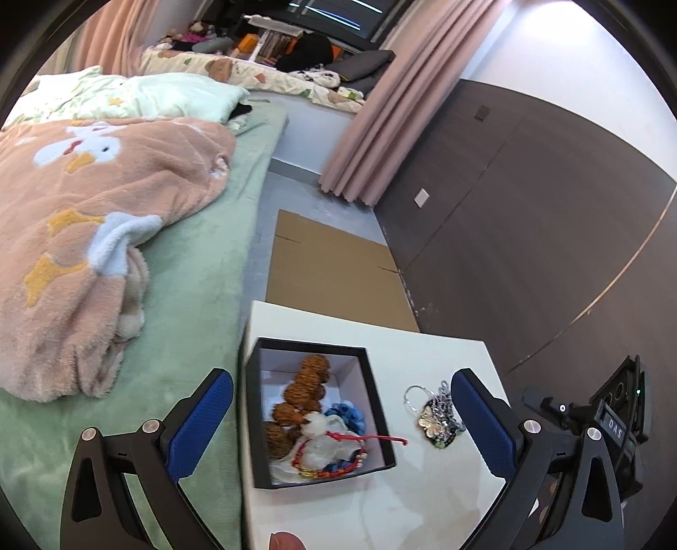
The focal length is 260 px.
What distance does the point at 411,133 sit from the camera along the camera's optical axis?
1.32 metres

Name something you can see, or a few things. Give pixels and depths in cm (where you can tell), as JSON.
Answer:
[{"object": "black box", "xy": [372, 393], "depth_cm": 22.0}, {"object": "green bed", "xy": [203, 305], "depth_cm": 25.6}, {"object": "white table", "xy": [444, 351], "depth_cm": 39.8}, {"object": "red-corded bracelet", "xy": [338, 458]}]

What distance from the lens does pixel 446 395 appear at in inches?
12.90

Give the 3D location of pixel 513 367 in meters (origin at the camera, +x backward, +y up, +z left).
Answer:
(-0.691, -0.239, -0.560)

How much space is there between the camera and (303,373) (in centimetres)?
19.5

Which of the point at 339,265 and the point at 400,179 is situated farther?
the point at 400,179

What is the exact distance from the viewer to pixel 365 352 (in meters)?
0.24

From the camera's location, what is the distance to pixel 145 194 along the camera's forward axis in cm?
23.9

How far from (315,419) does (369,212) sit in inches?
69.41

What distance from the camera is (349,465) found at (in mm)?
181

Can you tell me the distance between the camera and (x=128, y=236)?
18.9 centimetres

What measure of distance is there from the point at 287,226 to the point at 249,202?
805 mm

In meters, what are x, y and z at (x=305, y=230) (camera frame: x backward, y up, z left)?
(-1.270, 0.320, 0.178)

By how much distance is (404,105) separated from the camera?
45.58 inches

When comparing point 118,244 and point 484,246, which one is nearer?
point 118,244

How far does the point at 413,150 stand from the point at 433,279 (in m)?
0.95

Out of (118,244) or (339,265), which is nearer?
(118,244)

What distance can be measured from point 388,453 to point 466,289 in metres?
0.91
